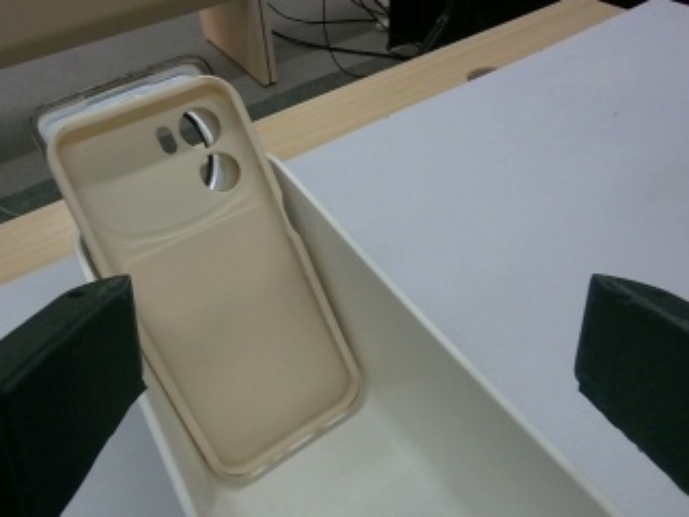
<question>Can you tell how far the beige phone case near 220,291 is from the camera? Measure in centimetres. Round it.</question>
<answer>Roughly 21 cm.</answer>
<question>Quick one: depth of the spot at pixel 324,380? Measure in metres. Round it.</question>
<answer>Roughly 0.23 m.</answer>
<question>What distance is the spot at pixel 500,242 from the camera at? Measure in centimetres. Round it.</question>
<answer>Roughly 32 cm.</answer>
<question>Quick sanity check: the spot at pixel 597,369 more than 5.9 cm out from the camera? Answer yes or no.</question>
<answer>Yes.</answer>
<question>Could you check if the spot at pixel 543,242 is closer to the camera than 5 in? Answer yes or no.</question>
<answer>No.</answer>
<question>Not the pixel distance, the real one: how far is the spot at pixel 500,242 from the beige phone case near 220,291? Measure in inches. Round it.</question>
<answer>Roughly 8 in.</answer>
